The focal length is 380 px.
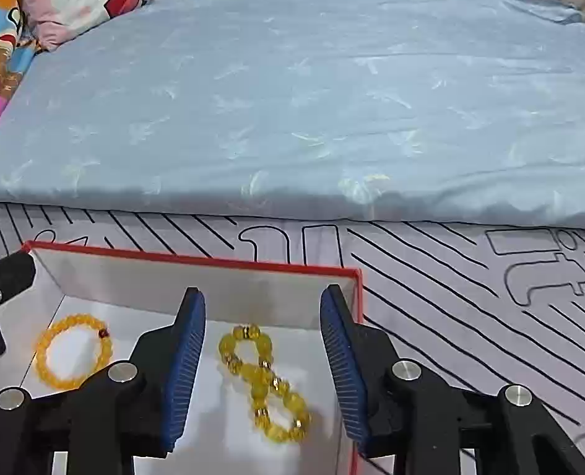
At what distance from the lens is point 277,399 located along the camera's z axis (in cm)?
21.4

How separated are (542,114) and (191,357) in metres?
0.47

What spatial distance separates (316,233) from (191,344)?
216 millimetres

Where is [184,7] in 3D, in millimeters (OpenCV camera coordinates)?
(-237, -518, 729)

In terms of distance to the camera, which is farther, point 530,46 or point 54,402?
point 530,46

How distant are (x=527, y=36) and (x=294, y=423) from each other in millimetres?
808

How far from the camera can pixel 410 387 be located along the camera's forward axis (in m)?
0.07

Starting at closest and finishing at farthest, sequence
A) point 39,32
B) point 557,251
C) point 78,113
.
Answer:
point 557,251, point 78,113, point 39,32

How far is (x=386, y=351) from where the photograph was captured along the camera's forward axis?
9.2cm

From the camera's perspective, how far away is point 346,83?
16.52 inches

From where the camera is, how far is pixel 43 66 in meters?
0.56

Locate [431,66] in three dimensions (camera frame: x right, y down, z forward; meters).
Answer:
(0.192, -0.225, 0.457)

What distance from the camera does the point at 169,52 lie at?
526mm

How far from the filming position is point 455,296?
10.20 inches

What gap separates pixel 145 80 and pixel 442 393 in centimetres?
51.0

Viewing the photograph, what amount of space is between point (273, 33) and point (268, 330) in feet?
1.63

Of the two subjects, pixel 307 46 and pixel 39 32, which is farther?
pixel 39 32

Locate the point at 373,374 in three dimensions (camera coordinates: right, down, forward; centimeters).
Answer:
(1.9, 3.2, 8.4)

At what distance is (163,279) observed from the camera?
0.23m

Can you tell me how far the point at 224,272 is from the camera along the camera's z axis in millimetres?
218

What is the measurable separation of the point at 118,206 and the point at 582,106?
596 mm

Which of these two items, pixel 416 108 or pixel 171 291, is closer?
pixel 171 291

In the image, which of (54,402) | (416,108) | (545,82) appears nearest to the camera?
(54,402)
